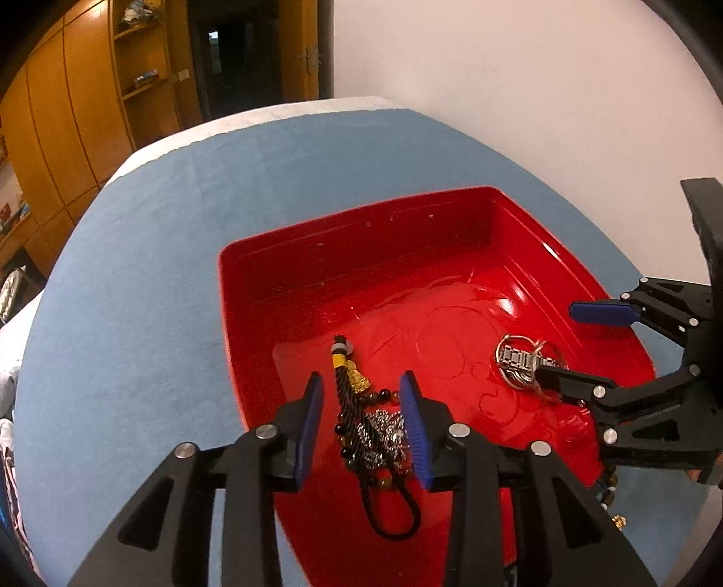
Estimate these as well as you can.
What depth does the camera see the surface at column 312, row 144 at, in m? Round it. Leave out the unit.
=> 0.45
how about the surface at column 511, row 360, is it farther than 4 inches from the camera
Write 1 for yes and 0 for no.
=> 1
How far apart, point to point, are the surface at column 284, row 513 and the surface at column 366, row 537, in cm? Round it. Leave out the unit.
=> 7
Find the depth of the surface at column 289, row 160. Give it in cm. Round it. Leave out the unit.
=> 40
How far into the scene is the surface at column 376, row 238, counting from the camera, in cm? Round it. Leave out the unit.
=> 22
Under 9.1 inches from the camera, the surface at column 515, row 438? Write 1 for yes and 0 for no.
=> 1
